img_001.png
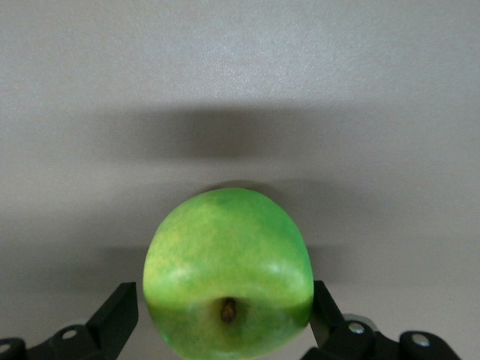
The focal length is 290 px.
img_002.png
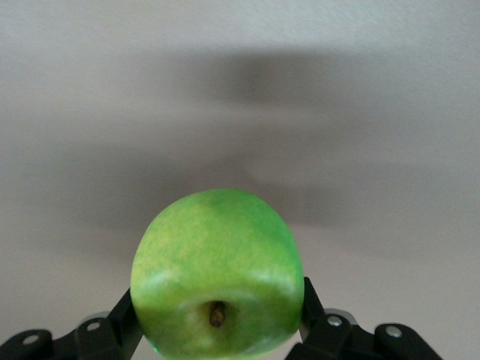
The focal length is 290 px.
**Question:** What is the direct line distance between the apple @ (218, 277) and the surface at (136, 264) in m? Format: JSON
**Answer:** {"answer_m": 0.036}

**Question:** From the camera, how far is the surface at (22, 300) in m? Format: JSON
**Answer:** {"answer_m": 0.342}

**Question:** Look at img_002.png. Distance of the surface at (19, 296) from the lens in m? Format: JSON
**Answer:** {"answer_m": 0.339}

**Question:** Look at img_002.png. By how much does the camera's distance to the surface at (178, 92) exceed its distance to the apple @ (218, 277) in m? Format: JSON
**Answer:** {"answer_m": 0.108}

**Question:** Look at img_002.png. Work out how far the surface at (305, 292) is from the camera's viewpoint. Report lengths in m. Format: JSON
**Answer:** {"answer_m": 0.133}

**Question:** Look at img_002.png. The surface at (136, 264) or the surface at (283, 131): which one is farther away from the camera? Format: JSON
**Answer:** {"answer": "surface at (283, 131)"}

